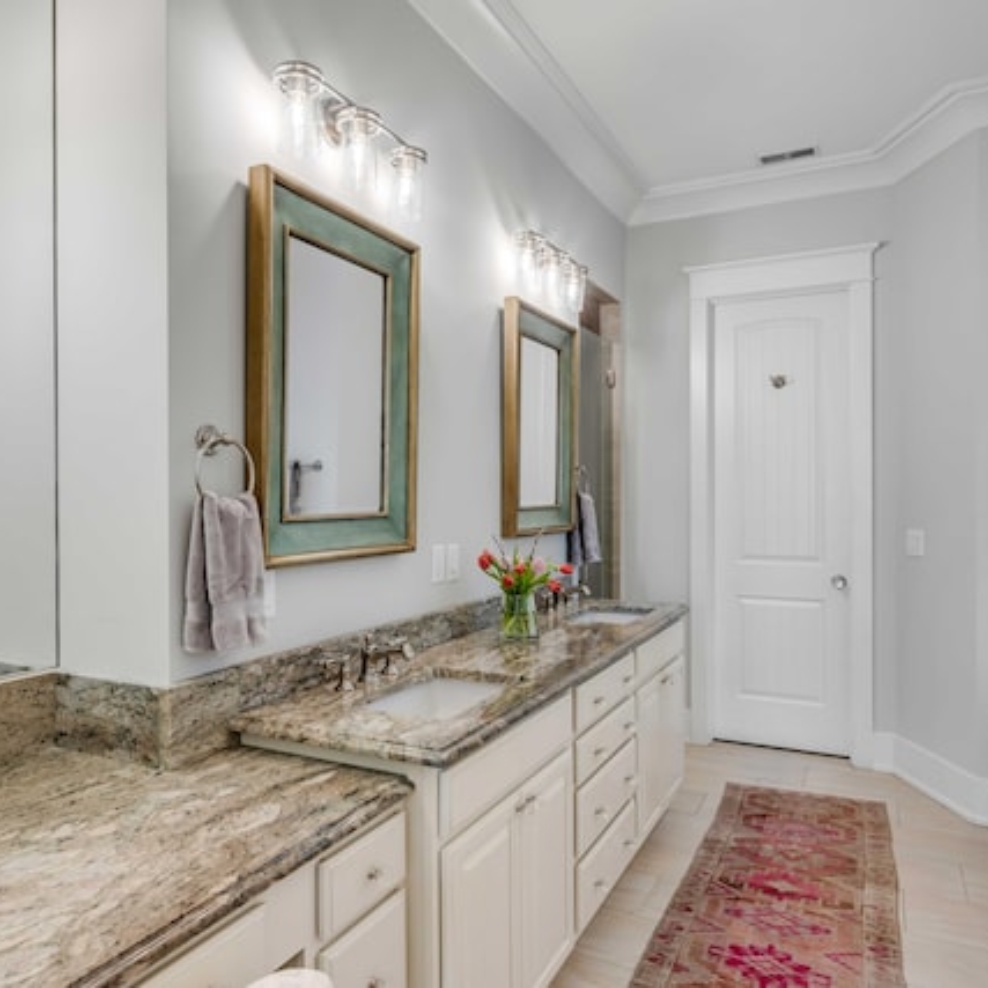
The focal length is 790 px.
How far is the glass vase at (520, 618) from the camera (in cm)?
257.0
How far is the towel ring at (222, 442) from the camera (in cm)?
164.5
